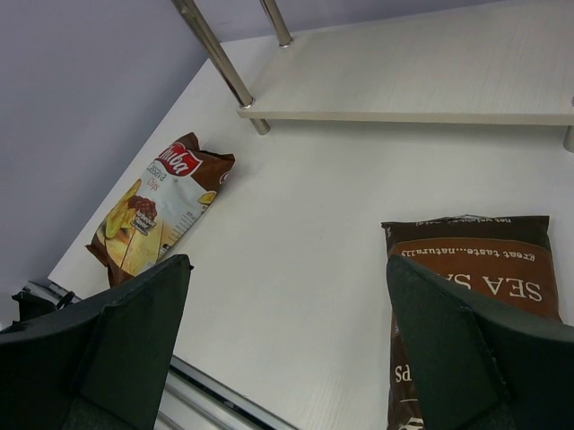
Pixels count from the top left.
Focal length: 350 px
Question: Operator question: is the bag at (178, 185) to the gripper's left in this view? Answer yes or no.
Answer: yes

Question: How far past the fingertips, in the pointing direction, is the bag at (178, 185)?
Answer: 30.9 centimeters

